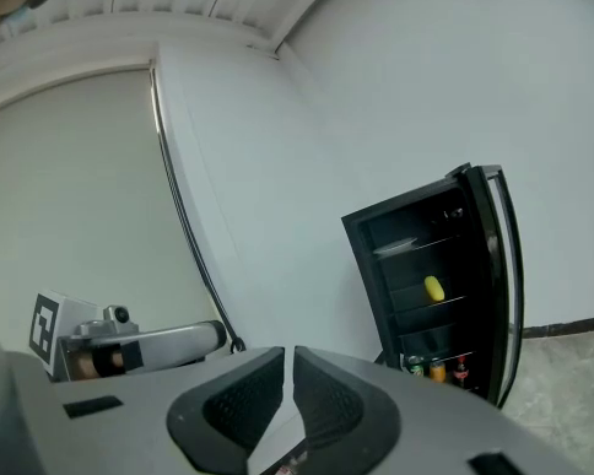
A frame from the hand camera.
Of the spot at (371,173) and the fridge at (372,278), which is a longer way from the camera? The more distant is the spot at (371,173).
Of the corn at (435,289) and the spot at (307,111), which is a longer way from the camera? The more distant is the spot at (307,111).
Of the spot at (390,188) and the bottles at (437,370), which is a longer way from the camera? The more distant is the spot at (390,188).
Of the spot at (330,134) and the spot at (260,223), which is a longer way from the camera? The more distant is the spot at (330,134).
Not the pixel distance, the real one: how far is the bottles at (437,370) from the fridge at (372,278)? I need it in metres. Best guess: 0.478 metres.
